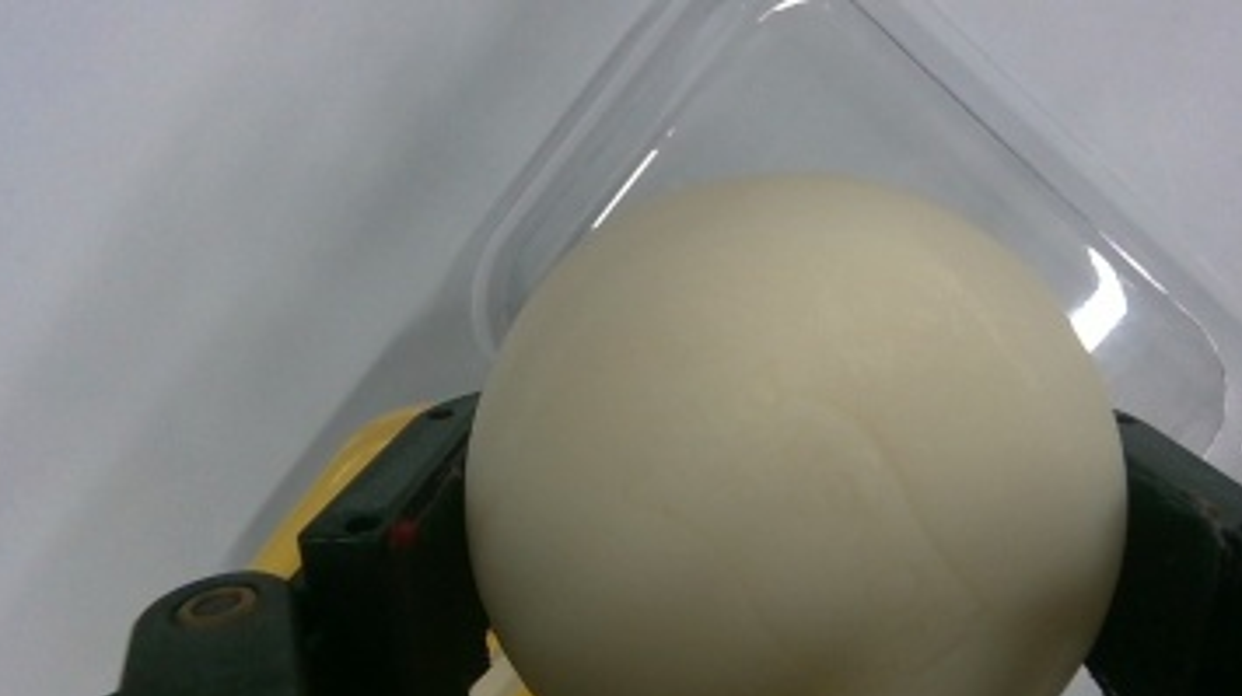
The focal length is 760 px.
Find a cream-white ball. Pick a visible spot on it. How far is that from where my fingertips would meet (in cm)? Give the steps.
Where the fingertips would meet: pixel (764, 470), depth ≈ 11.4 cm
Cream-white ball: pixel (799, 494), depth ≈ 6.9 cm
Forward = object depth - fingertip depth = 6.9 - 11.4 = -4.5 cm
Right of the fingertips ≈ -0.1 cm
Down from the fingertips ≈ -0.1 cm
Straight-line distance = √(forward² + right² + down²) = √((-4.5)² + (-0.1)² + (-0.1)²) = 4.5 cm
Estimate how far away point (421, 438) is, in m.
0.087
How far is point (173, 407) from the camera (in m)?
0.161
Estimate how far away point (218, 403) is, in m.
0.160
